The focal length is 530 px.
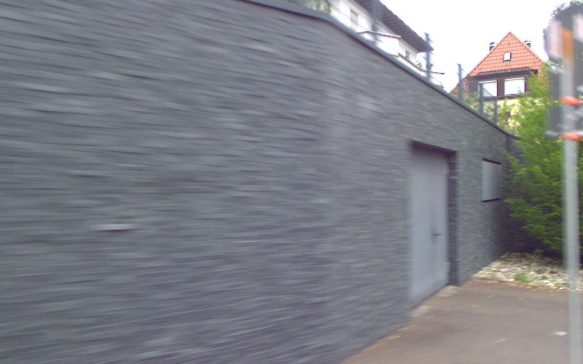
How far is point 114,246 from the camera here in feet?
11.4

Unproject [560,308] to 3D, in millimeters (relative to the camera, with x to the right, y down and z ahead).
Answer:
(4014, 1811, 7679)

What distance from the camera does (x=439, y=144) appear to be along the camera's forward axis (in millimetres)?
8217

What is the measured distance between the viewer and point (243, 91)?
4.09 m

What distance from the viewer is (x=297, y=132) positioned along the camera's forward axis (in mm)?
4449

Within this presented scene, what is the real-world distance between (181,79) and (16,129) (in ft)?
3.70

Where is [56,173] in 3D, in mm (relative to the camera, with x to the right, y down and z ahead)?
(-1423, -46, 3284)

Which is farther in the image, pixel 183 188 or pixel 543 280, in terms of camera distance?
pixel 543 280

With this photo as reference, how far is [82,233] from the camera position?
3.40 m

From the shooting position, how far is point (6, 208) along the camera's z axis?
3.12 meters

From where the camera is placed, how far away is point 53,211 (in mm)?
3292

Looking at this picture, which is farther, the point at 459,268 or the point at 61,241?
the point at 459,268

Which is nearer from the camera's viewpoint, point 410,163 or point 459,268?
point 410,163

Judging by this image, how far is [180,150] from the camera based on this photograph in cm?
381

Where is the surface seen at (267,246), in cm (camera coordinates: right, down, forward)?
(-19, 50, 424)

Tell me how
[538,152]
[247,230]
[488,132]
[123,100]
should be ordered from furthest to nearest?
[538,152] > [488,132] > [247,230] > [123,100]

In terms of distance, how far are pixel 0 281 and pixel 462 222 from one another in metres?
7.89

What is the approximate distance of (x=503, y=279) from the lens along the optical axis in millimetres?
9819

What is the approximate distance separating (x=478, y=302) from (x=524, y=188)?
5.38 m

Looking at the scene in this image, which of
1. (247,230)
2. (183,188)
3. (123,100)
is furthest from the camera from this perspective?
(247,230)

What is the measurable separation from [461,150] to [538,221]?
3907 millimetres

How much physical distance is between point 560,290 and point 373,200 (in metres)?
5.50

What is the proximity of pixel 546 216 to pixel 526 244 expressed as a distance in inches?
118
